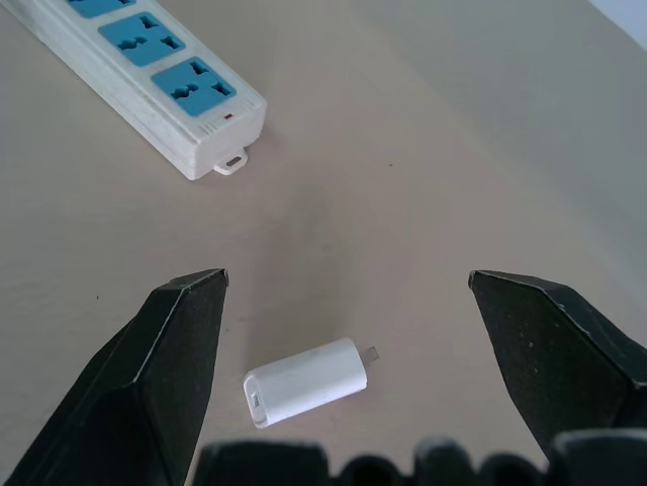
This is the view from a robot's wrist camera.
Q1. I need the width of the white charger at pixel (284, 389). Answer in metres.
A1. 0.022 metres

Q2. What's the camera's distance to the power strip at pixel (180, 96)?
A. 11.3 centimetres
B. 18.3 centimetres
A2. B

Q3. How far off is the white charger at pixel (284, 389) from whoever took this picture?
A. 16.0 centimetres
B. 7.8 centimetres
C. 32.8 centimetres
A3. A

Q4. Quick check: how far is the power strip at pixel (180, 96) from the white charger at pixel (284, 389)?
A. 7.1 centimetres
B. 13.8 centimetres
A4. B

